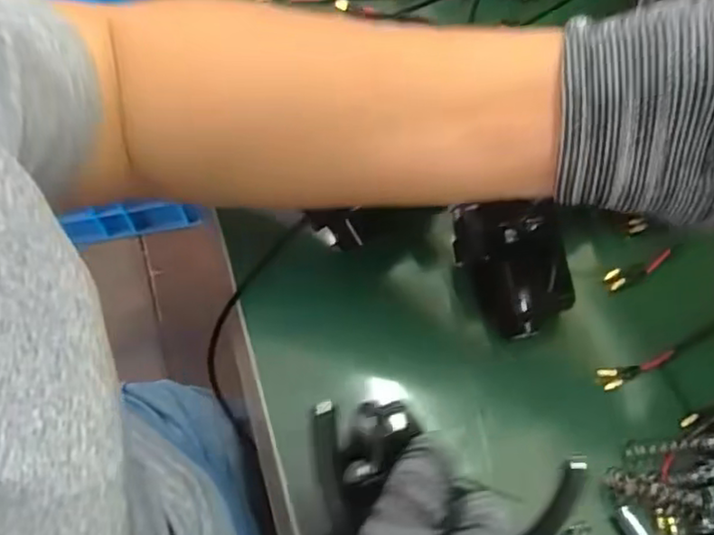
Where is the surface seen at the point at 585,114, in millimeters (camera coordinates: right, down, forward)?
(80, -53, 229)

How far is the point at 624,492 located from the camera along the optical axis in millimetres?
292

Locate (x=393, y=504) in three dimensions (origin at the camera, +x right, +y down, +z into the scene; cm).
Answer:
(1.3, 8.1, 21.6)

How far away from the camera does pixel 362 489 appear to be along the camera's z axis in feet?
0.83

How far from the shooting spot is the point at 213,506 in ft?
1.24

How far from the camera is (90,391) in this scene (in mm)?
208

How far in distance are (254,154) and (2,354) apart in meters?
0.13

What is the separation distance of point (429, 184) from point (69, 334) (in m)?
0.14

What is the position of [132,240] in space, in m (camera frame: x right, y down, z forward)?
(-0.402, -0.043, 1.227)

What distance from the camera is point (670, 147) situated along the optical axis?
224 millimetres

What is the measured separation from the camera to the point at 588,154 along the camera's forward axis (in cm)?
23.4

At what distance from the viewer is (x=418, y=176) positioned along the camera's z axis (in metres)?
0.27

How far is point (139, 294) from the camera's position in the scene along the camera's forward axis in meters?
1.22

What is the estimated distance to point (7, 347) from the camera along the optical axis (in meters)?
0.20
